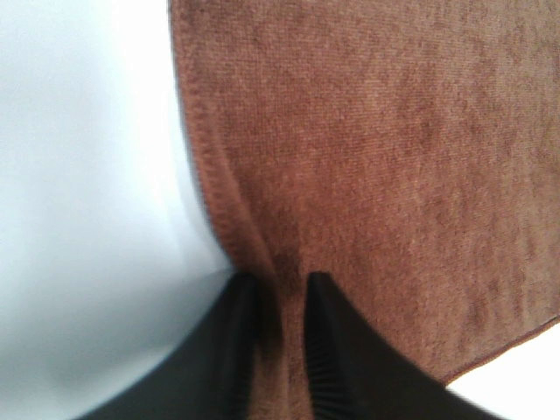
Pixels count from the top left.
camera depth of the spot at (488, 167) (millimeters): 200
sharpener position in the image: Sharpener not found
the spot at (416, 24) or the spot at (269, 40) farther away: spot at (416, 24)
